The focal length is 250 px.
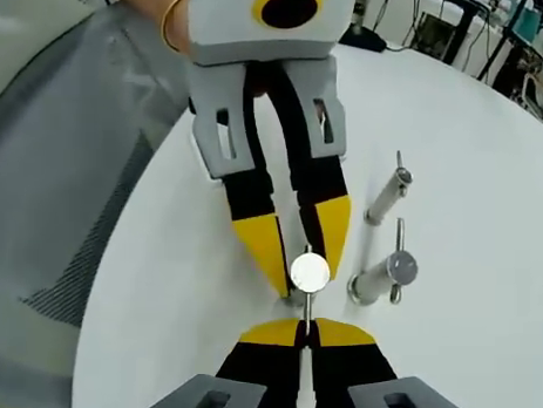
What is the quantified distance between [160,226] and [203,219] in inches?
1.56

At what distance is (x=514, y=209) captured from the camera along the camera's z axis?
0.662ft

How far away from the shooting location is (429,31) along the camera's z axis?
1.341 meters

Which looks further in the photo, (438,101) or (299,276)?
(438,101)

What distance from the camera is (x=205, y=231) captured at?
0.637ft

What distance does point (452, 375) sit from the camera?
4.96 inches

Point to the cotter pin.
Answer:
(307,305)

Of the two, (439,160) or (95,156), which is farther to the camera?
(439,160)

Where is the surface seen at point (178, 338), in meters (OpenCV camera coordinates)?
(-0.070, 0.096, 0.153)

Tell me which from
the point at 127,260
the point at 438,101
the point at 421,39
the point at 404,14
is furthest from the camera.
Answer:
the point at 421,39

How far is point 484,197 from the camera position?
21.0cm

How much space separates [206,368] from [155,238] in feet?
0.361

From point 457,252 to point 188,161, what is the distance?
271mm

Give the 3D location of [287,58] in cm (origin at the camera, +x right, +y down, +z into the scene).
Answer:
(0.7, -7.9, 11.7)

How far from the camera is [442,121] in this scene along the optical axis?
0.883ft

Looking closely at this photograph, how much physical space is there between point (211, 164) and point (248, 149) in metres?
0.018

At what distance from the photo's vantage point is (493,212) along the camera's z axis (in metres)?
0.200

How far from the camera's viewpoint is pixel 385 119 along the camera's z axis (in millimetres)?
262
